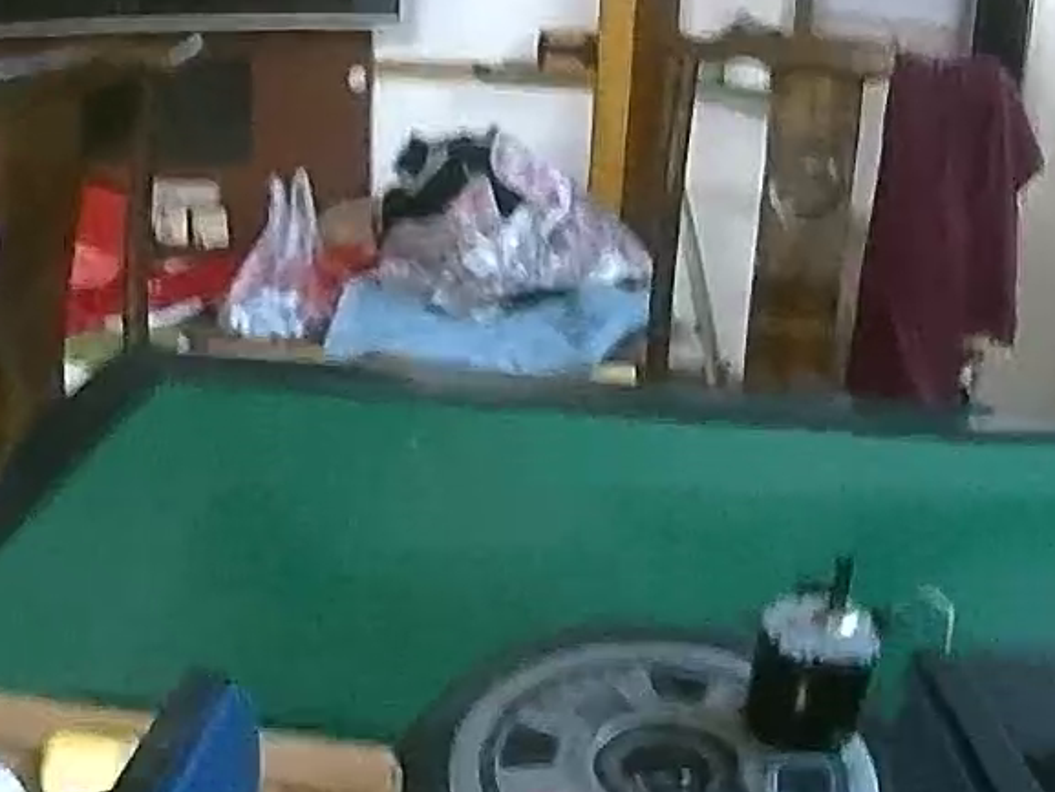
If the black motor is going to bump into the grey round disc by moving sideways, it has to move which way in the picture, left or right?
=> left
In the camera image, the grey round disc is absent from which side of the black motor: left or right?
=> right
